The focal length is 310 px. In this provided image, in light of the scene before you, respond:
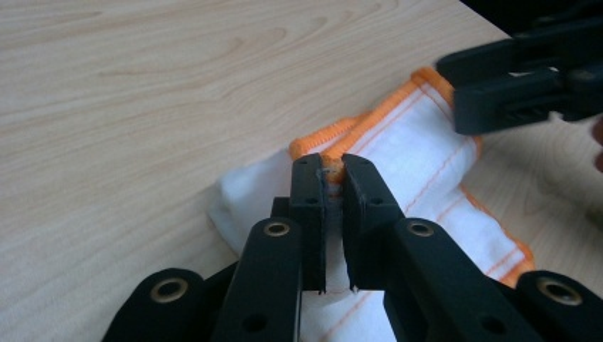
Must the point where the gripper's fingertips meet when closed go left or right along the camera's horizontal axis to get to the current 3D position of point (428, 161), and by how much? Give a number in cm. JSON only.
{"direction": "right", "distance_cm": 5.0}

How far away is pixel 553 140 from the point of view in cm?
26.4

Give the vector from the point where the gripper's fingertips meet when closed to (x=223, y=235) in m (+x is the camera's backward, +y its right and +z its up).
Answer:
(-0.029, -0.045, -0.022)

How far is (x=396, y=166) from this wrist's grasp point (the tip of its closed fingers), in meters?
0.04

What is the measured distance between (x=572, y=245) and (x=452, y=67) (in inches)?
5.61

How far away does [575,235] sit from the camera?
20.6 cm

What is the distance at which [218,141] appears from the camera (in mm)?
174

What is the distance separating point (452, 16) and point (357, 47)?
0.17 meters

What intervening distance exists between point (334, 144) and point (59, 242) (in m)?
0.12

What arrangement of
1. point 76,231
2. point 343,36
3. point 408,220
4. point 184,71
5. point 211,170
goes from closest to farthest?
1. point 408,220
2. point 76,231
3. point 211,170
4. point 184,71
5. point 343,36

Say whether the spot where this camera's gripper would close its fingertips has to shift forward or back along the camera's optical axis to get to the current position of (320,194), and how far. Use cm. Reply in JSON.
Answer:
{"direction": "back", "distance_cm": 2.8}

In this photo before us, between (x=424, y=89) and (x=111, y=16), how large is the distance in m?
0.21

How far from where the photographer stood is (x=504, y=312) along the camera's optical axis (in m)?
0.05

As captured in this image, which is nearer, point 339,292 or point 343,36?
point 339,292

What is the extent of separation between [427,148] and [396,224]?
0.290 ft

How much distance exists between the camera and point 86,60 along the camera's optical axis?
0.602ft

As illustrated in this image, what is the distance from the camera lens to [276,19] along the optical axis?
25.9 centimetres

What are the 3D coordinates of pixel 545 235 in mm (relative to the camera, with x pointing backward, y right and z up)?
(-198, 158, -42)

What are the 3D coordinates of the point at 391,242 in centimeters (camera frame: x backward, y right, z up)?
(-7.4, 2.1, -1.7)

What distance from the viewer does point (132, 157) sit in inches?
6.14

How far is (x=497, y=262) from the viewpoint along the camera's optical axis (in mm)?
168

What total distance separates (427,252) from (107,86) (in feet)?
0.62

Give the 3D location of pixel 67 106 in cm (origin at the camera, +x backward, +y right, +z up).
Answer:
(-16.3, -12.5, 3.5)

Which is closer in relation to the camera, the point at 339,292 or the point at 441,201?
the point at 339,292

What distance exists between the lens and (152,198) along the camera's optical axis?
14.7 centimetres

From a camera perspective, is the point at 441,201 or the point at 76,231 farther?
the point at 441,201

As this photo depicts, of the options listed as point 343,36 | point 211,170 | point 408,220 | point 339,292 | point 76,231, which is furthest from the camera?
point 343,36
